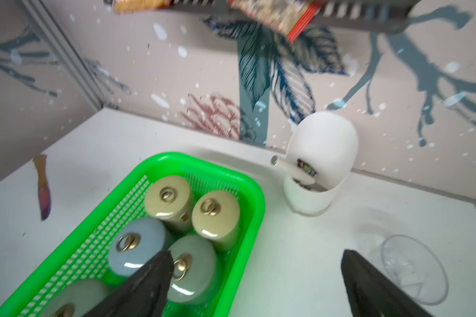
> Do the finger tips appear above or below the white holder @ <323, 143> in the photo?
Below.
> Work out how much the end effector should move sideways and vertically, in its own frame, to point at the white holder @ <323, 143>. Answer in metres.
Right 0.127 m, down 0.043 m.
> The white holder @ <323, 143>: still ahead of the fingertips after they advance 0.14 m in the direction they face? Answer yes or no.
Yes.
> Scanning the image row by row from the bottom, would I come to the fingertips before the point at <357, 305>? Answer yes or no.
No.
